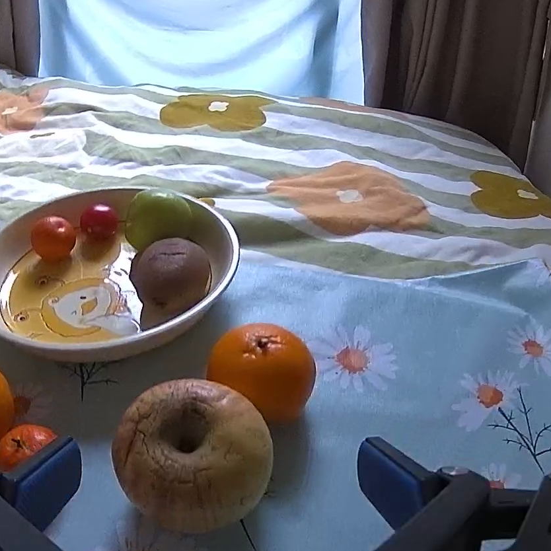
### In a camera frame with z pointing forward, is the z-offset from the wrinkled brownish apple to the brown kiwi positive or negative?
positive

### Suppose the right side of the image were blacked out. Would the part of the blue daisy cloth seen at 442,344 be hidden?
yes

